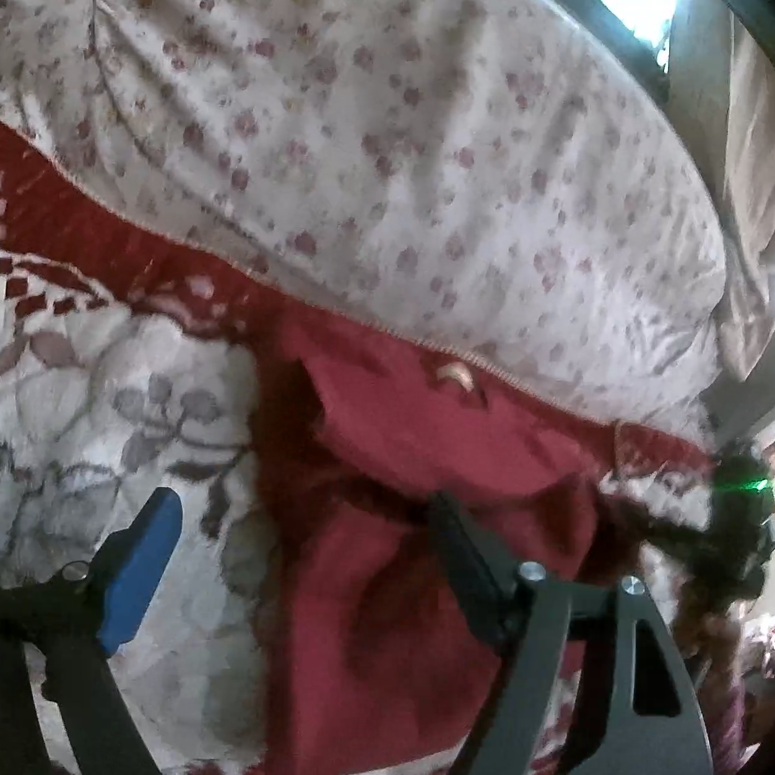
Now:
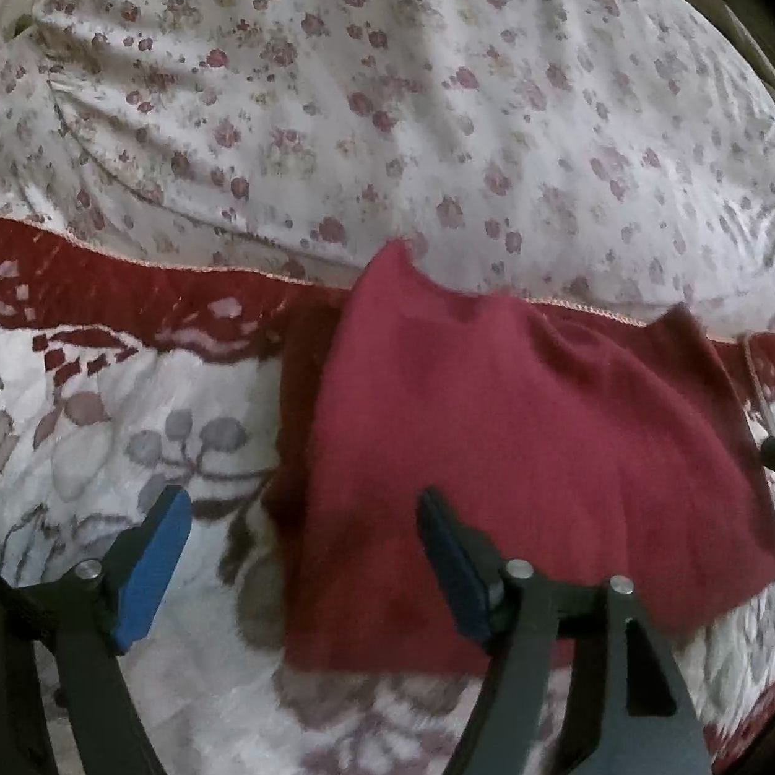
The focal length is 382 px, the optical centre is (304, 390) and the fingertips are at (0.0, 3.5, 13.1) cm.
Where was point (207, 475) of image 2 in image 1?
[186, 440]
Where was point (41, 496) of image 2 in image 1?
[4, 433]
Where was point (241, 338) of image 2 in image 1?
[210, 319]
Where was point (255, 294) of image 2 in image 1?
[222, 280]
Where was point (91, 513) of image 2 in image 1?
[78, 462]
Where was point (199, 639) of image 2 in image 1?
[183, 589]
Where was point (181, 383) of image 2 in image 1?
[163, 349]
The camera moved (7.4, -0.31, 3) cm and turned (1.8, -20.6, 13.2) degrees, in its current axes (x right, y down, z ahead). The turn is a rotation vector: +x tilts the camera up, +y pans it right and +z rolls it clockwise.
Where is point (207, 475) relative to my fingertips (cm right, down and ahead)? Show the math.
Same point in image 1: (186, 440)
Lens distortion: small
Without the rotation = (186, 440) rotated by (-1.8, 20.6, -13.2) degrees = (341, 459)
Parallax in x = 341 - 207 = 134 px
Pixels from centre = 341 - 304 = 37 px
Depth = (focal length * move right - pixels from centre * move ahead) / parallax = (382 * 7.4 - 37 * 3) / 134 = (2826.8 - 111) / 134 = 2715.8 / 134 = 20.3 cm
Right of the camera: about -5.4 cm
Down from the camera: about 4.7 cm
Offset = (right, down, depth) - fingertips = (-5.4, 4.7, 20.3) - (0.0, 3.5, 13.1) = (-5.4, 1.2, 7.2) cm
Would closing now pinch that exact spot? no
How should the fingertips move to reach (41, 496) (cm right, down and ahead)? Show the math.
Same point in image 1: (4, 433)
Lens distortion: large, but it has little effect on this depth
Without the rotation = (4, 433) rotated by (-1.8, 20.6, -13.2) degrees = (196, 479)
Parallax in x = 196 - 41 = 155 px
Pixels from centre = 196 - 304 = -108 px
Depth = (focal length * move right - pixels from centre * move ahead) / parallax = (382 * 7.4 - (-108) * 3) / 155 = (2826.8 - (-324)) / 155 = 3150.8 / 155 = 20.3 cm
Right of the camera: about -17.6 cm
Down from the camera: about 7.1 cm
Offset = (right, down, depth) - fingertips = (-17.6, 7.1, 20.3) - (0.0, 3.5, 13.1) = (-17.6, 3.6, 7.2) cm
Would closing now pinch that exact spot? no
